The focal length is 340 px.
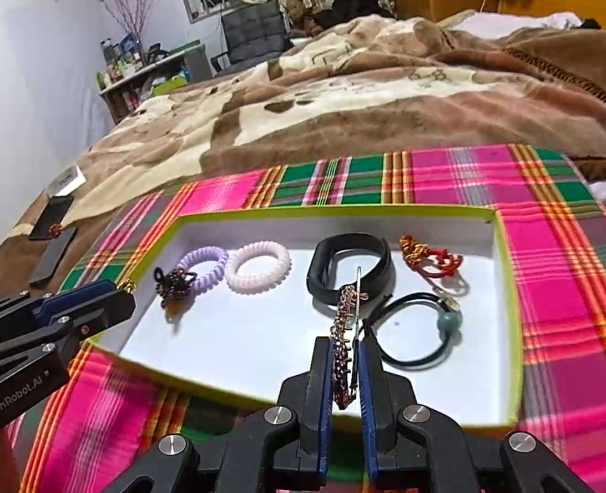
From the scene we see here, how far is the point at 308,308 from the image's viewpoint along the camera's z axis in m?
0.226

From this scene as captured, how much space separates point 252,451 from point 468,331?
158mm

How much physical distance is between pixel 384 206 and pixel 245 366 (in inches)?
5.74

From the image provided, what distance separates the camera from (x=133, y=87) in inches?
84.55

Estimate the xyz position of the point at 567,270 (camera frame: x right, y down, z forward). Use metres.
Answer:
(0.183, 0.015, 0.186)

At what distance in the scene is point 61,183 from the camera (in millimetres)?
774

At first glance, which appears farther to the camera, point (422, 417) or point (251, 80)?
point (251, 80)

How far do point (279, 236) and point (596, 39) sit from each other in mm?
817

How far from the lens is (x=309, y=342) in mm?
206

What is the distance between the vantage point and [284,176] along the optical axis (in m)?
0.385

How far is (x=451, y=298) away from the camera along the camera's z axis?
0.188 m

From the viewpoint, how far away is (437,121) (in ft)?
1.786

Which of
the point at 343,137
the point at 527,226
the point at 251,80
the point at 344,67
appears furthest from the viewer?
the point at 251,80

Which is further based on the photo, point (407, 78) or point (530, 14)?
point (530, 14)

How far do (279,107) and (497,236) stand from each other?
2.211ft

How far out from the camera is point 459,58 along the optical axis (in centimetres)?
84.1

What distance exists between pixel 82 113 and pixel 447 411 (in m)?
2.498

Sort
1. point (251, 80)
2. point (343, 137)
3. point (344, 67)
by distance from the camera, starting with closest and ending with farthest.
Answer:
point (343, 137)
point (344, 67)
point (251, 80)

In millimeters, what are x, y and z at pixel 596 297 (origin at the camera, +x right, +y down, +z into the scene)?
(191, 32, 161)

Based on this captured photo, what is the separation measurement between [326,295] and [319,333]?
0.025m

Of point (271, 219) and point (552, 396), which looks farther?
point (271, 219)

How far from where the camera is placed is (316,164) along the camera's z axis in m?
0.390

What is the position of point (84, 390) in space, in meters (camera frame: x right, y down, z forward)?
(-0.185, 0.114, 0.222)
